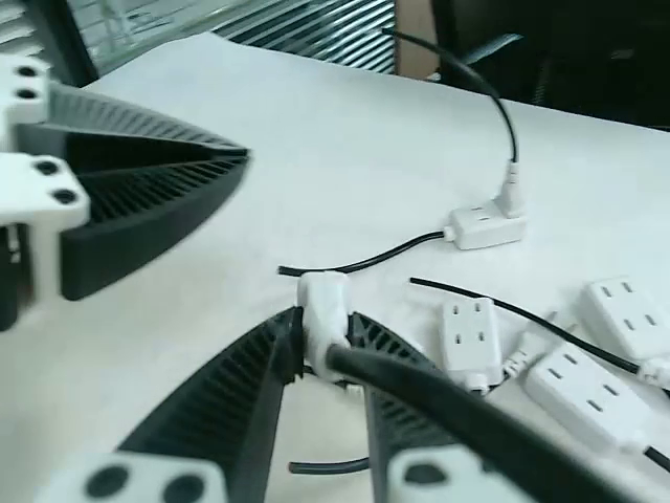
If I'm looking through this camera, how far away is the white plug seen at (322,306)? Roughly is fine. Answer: About 0.13 m.
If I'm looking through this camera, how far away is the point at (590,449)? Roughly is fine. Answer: About 0.23 m.
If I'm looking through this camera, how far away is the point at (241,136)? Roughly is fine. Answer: About 0.47 m.
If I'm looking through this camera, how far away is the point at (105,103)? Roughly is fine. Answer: About 0.14 m.
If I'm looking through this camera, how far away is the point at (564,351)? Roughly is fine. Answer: About 0.25 m.
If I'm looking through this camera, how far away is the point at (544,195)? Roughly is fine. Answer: About 0.37 m.
